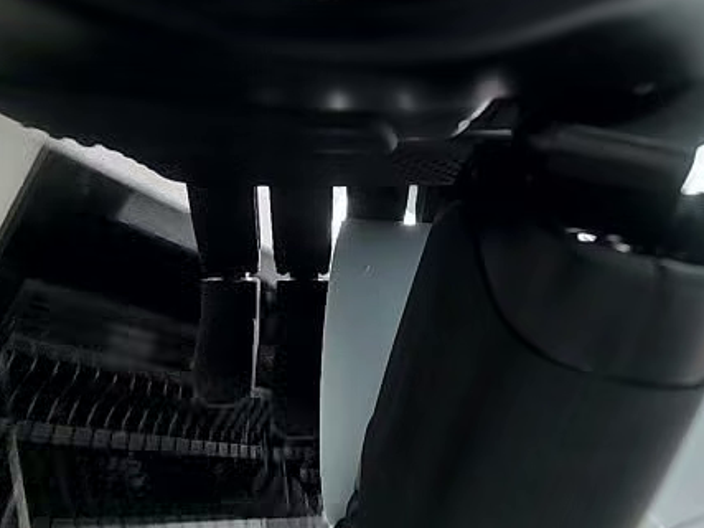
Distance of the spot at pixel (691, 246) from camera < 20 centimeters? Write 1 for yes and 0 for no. 1
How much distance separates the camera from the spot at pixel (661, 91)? approx. 6.1 centimeters
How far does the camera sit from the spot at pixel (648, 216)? approx. 6.4 centimeters
